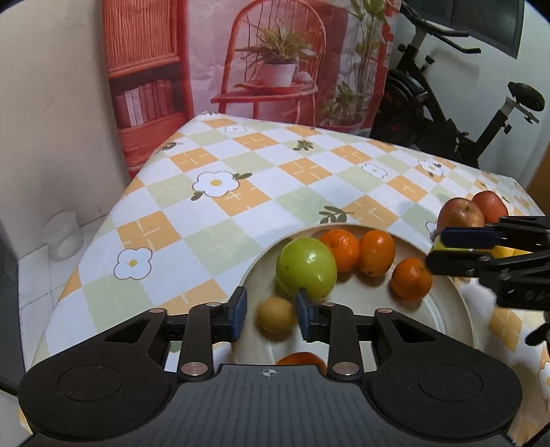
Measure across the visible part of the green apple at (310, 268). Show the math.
Actual span ≈ 4.4 cm
Edge pixels: (276, 264), (336, 272)
Span in the image = √((336 − 276)² + (272 − 264)²) = 61 px
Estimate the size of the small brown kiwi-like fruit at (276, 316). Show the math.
Actual span ≈ 2.7 cm
Edge pixels: (260, 303), (291, 328)
Span in the image = √((291 − 260)² + (328 − 303)²) = 40 px
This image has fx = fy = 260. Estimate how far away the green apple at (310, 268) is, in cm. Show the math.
Distance from the camera = focal length × actual span / span in the image = 260 × 4.4 / 61 = 18.8 cm
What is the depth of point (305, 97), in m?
0.883
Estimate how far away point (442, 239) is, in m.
0.186
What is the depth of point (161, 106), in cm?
58.2
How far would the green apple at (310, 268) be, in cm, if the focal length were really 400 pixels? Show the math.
Distance from the camera = focal length × actual span / span in the image = 400 × 4.4 / 61 = 28.9 cm
